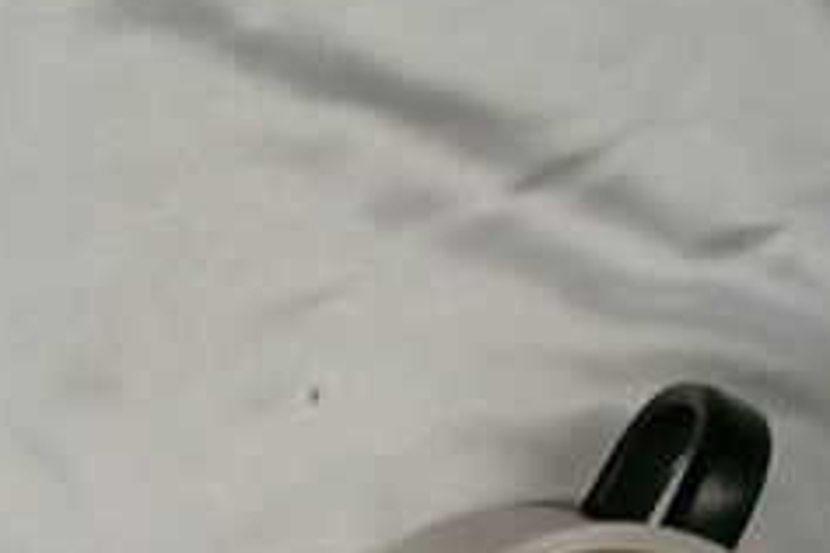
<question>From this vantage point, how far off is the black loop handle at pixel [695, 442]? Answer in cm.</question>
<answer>28.7 cm</answer>
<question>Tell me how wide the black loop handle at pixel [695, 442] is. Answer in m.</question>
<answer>0.030 m</answer>
